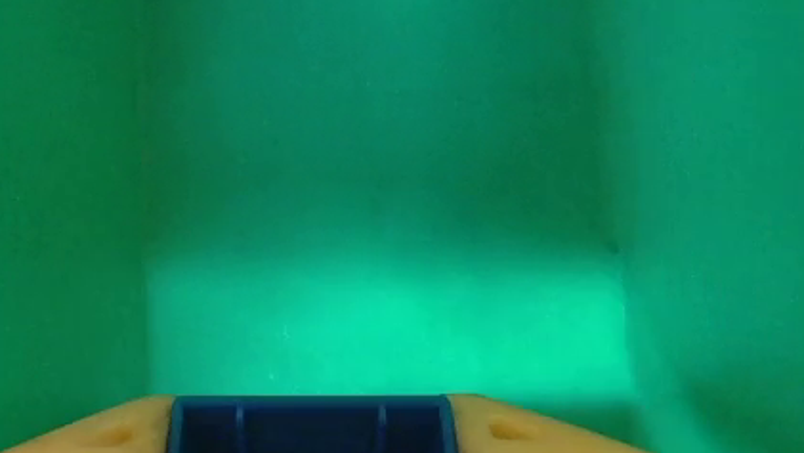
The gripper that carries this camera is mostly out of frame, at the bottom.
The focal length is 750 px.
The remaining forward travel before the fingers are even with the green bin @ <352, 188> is 0.07 m.
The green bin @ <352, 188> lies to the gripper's right.
